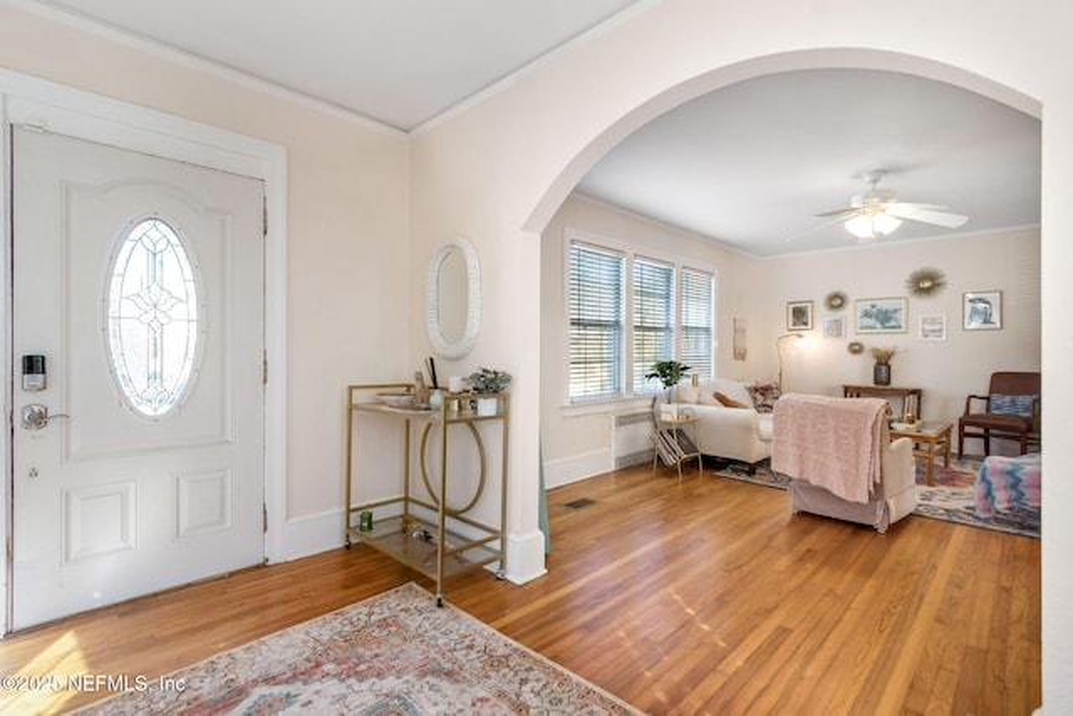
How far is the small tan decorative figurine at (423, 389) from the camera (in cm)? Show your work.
Edge pixels: (421, 371), (420, 407)
Physical span ≈ 21.8 cm
Span in the image = √((421 - 420)² + (407 - 371)²) = 36 px
Focal length ≈ 520 px
Distance from the camera = focal length · physical span / span in the image = 520 · 21.8 / 36 = 314.9 cm
